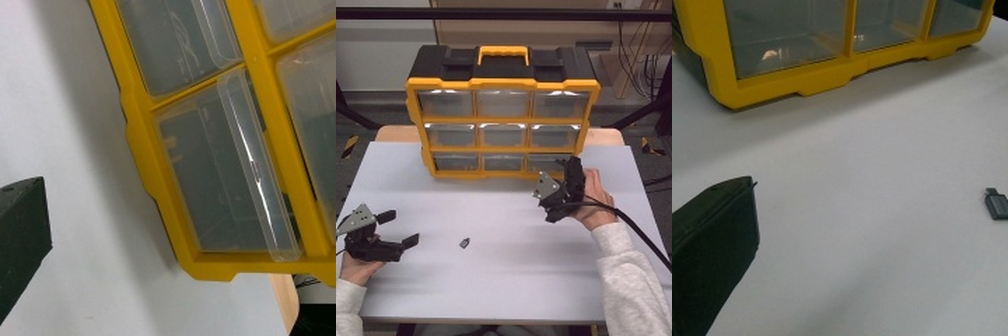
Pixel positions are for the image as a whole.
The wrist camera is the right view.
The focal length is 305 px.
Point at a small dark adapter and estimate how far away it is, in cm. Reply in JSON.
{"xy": [999, 204], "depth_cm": 20.9}
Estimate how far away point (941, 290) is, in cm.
16.3
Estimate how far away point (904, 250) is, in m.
0.179
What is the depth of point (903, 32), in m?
0.353
